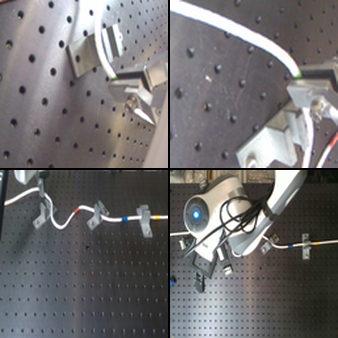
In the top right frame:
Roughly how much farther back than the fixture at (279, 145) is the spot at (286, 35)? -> ~2.9 cm
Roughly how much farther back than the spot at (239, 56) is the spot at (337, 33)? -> ~10.0 cm
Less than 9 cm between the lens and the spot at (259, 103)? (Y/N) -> N
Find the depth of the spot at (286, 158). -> ~15.2 cm
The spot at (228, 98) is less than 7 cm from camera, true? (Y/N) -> N
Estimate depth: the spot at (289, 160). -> ~15.0 cm
